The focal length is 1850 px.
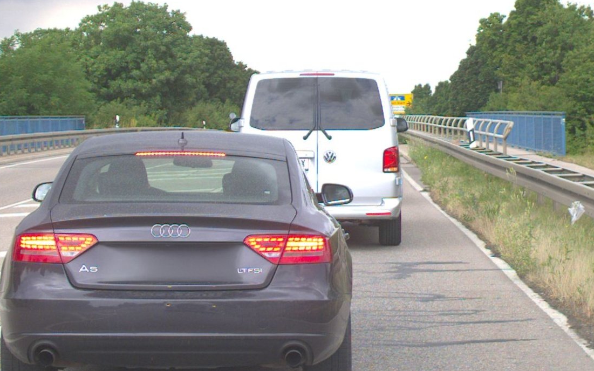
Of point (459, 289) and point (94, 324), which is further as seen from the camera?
point (459, 289)

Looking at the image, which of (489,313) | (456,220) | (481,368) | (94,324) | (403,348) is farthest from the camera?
(456,220)

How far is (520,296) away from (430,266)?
118 inches

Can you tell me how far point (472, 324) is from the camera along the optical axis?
13452 millimetres

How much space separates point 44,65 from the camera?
78472 millimetres

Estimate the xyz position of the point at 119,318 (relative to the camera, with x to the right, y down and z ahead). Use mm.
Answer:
(-838, 623, 8781)

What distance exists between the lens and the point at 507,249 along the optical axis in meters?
20.0

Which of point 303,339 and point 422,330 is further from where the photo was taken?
point 422,330

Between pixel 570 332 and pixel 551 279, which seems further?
pixel 551 279

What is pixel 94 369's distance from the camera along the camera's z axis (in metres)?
8.88

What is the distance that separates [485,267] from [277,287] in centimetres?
942

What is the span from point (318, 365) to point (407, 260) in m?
10.1

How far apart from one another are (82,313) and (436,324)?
16.7ft

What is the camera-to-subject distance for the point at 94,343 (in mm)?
8839

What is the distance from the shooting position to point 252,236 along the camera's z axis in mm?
8920

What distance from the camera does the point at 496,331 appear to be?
13021 millimetres

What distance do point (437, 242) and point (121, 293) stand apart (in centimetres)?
1246

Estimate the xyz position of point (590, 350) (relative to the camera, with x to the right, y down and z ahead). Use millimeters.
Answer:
(1892, 1059, 11898)

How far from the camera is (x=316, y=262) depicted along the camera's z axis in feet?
29.4

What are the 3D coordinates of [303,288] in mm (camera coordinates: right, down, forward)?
(32, 490, 8896)

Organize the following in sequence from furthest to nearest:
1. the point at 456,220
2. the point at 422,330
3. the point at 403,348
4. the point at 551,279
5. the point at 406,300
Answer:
1. the point at 456,220
2. the point at 551,279
3. the point at 406,300
4. the point at 422,330
5. the point at 403,348

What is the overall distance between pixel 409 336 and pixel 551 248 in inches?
194

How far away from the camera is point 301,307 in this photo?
29.2 feet
